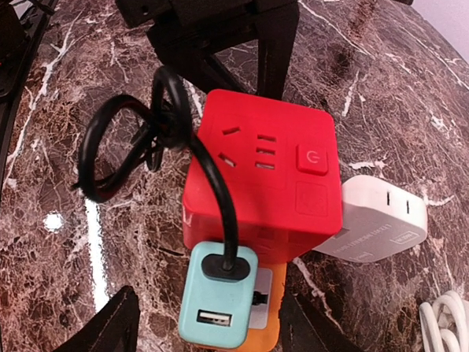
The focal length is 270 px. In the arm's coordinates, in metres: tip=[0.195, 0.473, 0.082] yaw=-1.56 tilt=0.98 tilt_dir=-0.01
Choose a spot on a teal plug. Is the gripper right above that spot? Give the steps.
Teal plug: at (214, 316)
Going straight down, the gripper lands at: (210, 300)
Offset right in the picture ≈ 0.001 m
Offset up in the picture ≈ -0.006 m
Picture right, in the arm's axes = (cos(yaw), sin(yaw)) = (cos(-1.56), sin(-1.56)) = (0.011, -1.000)
Picture up, in the arm's axes = (-sin(yaw), cos(yaw)) = (1.000, 0.011)
Move = offset right * picture right + offset up * picture up = 0.001 * (0.011, -1.000) + (-0.006) * (1.000, 0.011) = (-0.006, -0.001) m
Target = tip + move = (0.195, 0.473) + (-0.006, -0.001) = (0.189, 0.472) m
Distance to move = sqrt((-0.006)^2 + (-0.001)^2) = 0.006 m
Lined up (within 0.02 m)? 0.006 < 0.02, so yes
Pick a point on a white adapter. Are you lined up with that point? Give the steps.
White adapter: at (384, 217)
Going straight down, the gripper lands at: (210, 300)
Offset right in the picture ≈ 0.074 m
Offset up in the picture ≈ 0.027 m
Picture right, in the arm's axes = (cos(yaw), sin(yaw)) = (cos(-1.56), sin(-1.56)) = (0.011, -1.000)
Picture up, in the arm's axes = (-sin(yaw), cos(yaw)) = (1.000, 0.011)
Move = offset right * picture right + offset up * picture up = 0.074 * (0.011, -1.000) + 0.027 * (1.000, 0.011) = (0.028, -0.074) m
Target = tip + move = (0.195, 0.473) + (0.028, -0.074) = (0.223, 0.399) m
Distance to move = sqrt(0.028^2 + (-0.074)^2) = 0.079 m
Lined up (within 0.02 m)? 0.079 >= 0.02, so no
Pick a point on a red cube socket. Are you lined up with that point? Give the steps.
Red cube socket: at (272, 147)
Going straight down, the gripper lands at: (210, 300)
Offset right in the picture ≈ 0.022 m
Offset up in the picture ≈ 0.053 m
Picture right, in the arm's axes = (cos(yaw), sin(yaw)) = (cos(-1.56), sin(-1.56)) = (0.011, -1.000)
Picture up, in the arm's axes = (-sin(yaw), cos(yaw)) = (1.000, 0.011)
Move = offset right * picture right + offset up * picture up = 0.022 * (0.011, -1.000) + 0.053 * (1.000, 0.011) = (0.053, -0.021) m
Target = tip + move = (0.195, 0.473) + (0.053, -0.021) = (0.248, 0.452) m
Distance to move = sqrt(0.053^2 + (-0.021)^2) = 0.057 m
Lined up (within 0.02 m)? 0.057 >= 0.02, so no
